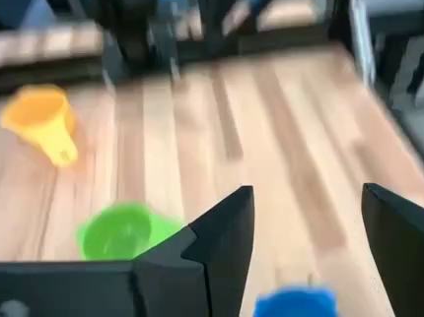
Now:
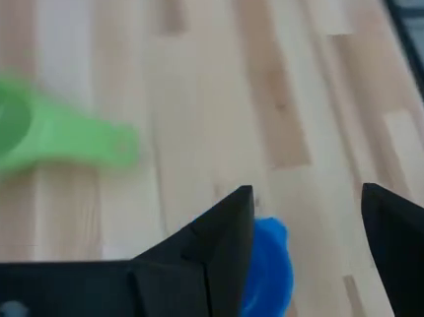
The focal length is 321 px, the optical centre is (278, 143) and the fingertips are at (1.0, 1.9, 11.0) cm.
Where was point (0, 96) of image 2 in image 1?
[127, 216]
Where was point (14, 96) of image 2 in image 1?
[137, 214]
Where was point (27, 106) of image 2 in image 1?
[147, 220]
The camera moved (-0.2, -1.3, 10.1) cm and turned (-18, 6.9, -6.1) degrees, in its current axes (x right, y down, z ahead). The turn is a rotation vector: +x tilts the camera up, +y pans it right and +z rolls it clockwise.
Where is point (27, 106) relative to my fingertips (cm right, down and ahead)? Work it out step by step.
Match in image 1: (147, 220)
Lens distortion: small
With the camera's turn undone = (147, 220) rotated by (18, -6.9, 6.1) degrees = (100, 102)
Shift in x = 100 - 27 = 73 px
Pixels from centre = 100 - 278 = -178 px
Depth = (focal length * move right - pixels from centre * move ahead) / shift = (321 * (-0.2) - (-178) * 10.1) / 73 = (-64.2 - (-1797.8)) / 73 = 1733.6 / 73 = 23.7 cm
Right of the camera: about -18.8 cm
Down from the camera: about -2.7 cm
From the fingertips = (right, down, depth) - fingertips = (-18.8, -2.7, 23.7) - (1.0, 1.9, 11.0) = (-19.8, -4.6, 12.7) cm
Would closing now pinch that exact spot? no
